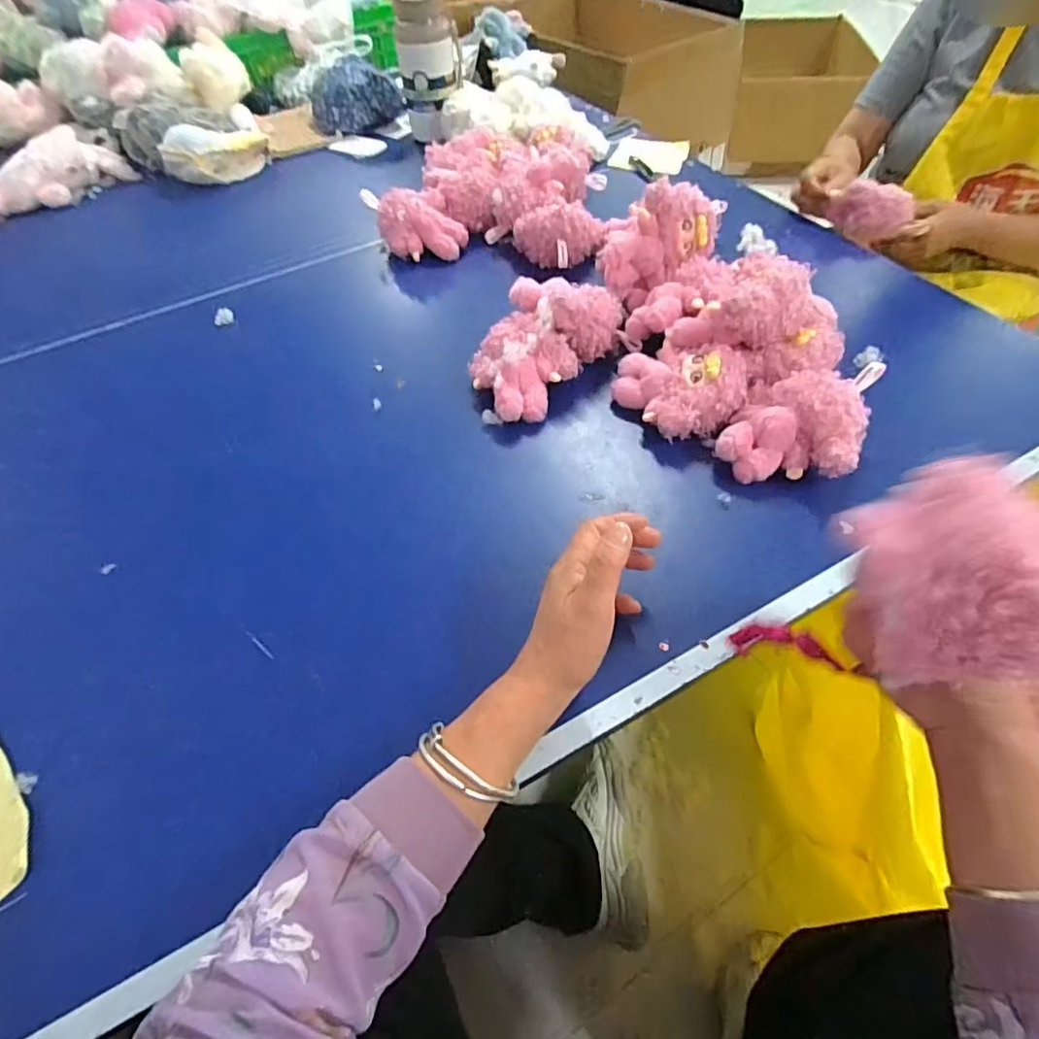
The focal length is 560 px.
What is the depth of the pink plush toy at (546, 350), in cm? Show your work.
Opposite edges: (613, 294), (494, 414)
Real size ≈ 18.0 cm
Apparent size = √((613 − 494)² + (414 − 294)²) = 169 px
Distance from the camera = focal length × real size / apparent size = 560 × 18.0 / 169 = 59.6 cm
